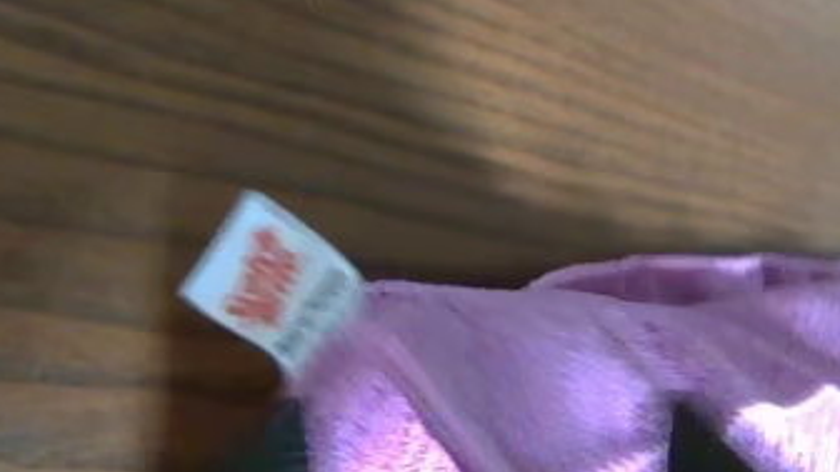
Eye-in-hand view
I need to line up with the white label. How far sideways? I need it in centimeters. Answer in JSON. Count right as positive.
=> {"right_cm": -3.5}
What side-to-side motion aligns the claw with the purple cloth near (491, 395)? I need it in centimeters. Answer in JSON. Use signs: + is right.
=> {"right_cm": 0.5}
How far does the TCP still need to travel forward to reach the level of the purple cloth? I need it in centimeters. Answer in JSON.
=> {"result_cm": 4.7}
Distance of the white label from the lens? I need it in centimeters. Answer in JSON.
=> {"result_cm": 14.8}
